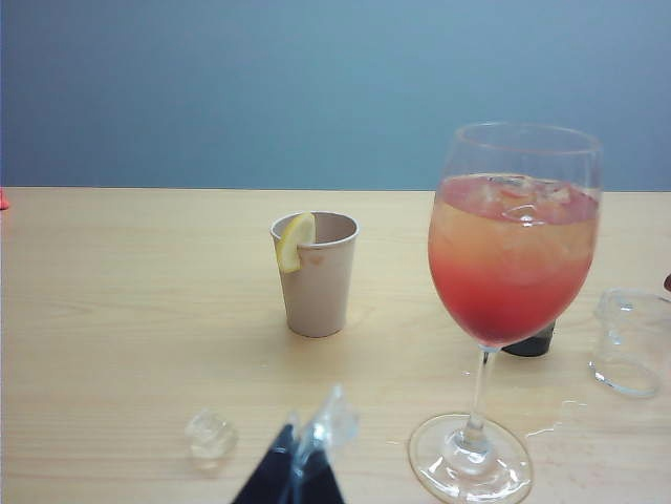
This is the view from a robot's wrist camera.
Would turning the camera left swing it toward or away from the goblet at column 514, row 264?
away from
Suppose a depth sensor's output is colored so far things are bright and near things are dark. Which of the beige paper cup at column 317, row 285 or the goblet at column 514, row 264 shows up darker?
the goblet
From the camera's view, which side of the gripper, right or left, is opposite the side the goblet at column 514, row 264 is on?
left
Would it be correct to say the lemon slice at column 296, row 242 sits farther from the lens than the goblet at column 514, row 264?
yes
